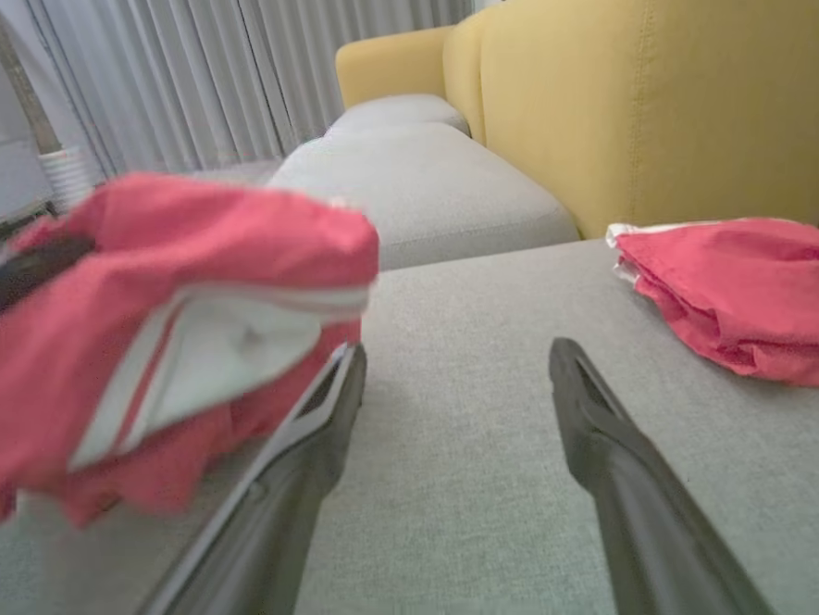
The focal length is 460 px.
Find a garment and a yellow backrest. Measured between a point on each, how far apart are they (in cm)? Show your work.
Garment: at (148, 363), depth ≈ 16.8 cm
Yellow backrest: at (670, 56), depth ≈ 50.6 cm
Difference across the image ≈ 47.7 cm
Depth difference = 50.6 - 16.8 = 33.8 cm
Distance = √(difference across the image² + depth difference²) = √(47.7² + 33.8²) = 58.5 cm
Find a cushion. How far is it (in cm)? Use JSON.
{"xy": [452, 204], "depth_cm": 68.5}
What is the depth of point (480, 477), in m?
0.21
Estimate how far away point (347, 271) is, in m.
0.18
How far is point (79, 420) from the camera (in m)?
0.16
